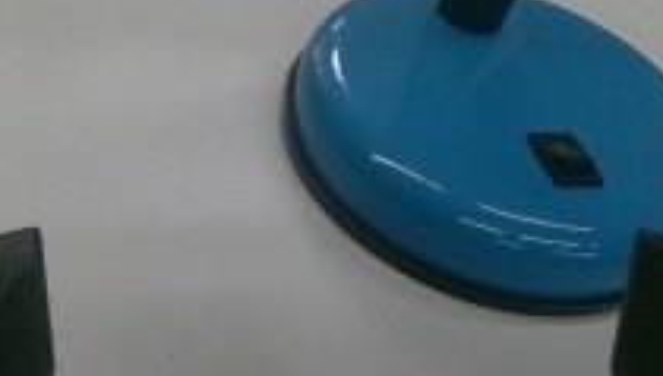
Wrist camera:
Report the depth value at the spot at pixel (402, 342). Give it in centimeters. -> about 18.3 cm
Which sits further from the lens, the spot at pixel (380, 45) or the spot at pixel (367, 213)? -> the spot at pixel (380, 45)
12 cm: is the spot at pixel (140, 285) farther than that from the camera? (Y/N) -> Y
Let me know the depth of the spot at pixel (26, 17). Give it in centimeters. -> about 24.4 cm
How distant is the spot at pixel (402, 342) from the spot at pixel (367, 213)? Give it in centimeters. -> about 3.9 cm
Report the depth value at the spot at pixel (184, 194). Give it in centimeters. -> about 20.2 cm
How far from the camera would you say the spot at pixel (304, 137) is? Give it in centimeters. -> about 21.6 cm
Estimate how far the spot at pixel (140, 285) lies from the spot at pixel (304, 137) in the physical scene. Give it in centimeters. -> about 7.1 cm
